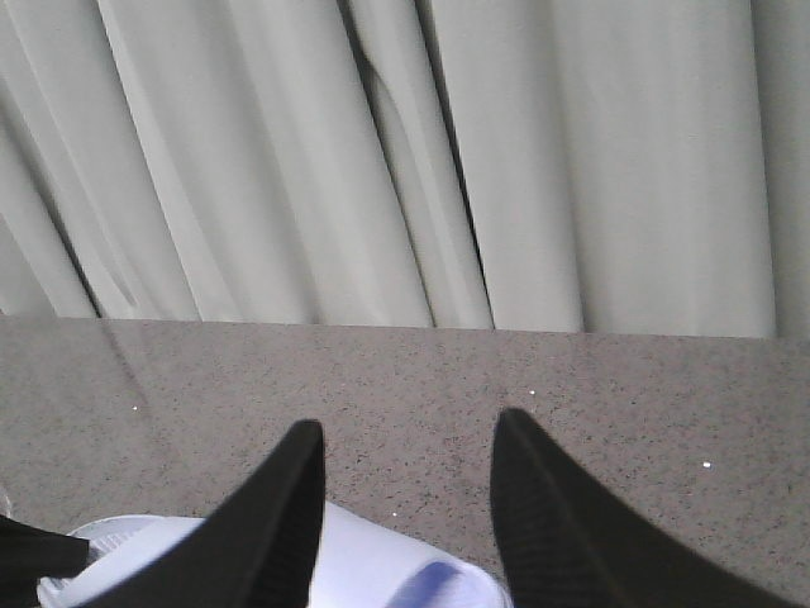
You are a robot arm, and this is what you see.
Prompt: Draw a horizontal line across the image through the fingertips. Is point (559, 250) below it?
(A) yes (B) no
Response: (B)

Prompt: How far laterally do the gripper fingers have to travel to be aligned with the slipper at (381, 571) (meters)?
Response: Left: 0.012m

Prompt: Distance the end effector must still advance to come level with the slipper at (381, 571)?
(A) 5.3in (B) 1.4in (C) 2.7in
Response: (A)

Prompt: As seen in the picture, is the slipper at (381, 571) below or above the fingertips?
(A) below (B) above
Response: (A)

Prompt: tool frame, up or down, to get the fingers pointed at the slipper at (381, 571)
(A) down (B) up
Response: (A)

